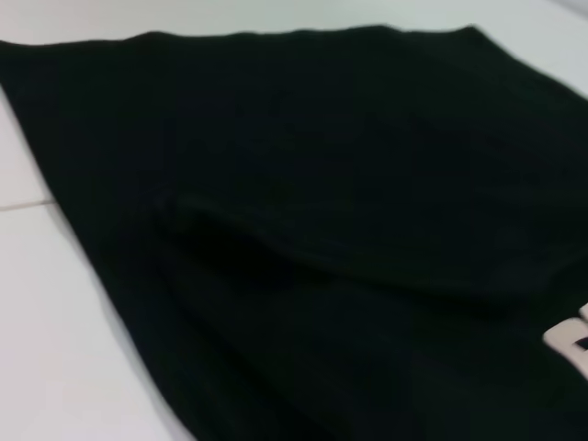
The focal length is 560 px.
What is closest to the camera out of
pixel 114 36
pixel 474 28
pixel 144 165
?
pixel 144 165

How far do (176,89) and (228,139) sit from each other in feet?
0.229

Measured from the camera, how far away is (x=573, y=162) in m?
0.460

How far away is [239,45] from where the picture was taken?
0.499 metres

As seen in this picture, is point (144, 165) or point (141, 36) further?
point (141, 36)

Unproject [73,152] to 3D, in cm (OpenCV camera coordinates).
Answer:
(-12.8, -4.3, 33.7)

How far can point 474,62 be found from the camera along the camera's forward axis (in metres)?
0.593

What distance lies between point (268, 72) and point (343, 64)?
0.262 feet

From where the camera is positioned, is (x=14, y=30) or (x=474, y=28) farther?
(x=474, y=28)

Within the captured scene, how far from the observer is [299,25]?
1.858 feet

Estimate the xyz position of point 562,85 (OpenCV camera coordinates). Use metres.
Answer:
(0.288, -0.145, 0.592)

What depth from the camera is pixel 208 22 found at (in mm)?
525

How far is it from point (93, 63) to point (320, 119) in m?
0.174

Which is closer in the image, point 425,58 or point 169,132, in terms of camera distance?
point 169,132

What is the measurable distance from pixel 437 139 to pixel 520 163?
67 mm

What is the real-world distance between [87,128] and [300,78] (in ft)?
0.636

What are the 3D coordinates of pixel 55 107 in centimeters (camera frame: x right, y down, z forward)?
(-15.1, -7.6, 36.8)

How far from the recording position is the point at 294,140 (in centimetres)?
40.1

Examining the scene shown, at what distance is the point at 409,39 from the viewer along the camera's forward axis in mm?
596

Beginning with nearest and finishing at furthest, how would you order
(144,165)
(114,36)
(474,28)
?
(144,165) → (114,36) → (474,28)

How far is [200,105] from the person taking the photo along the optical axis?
1.342ft

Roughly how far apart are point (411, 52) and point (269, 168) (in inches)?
10.84

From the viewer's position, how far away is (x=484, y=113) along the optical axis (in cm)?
49.3
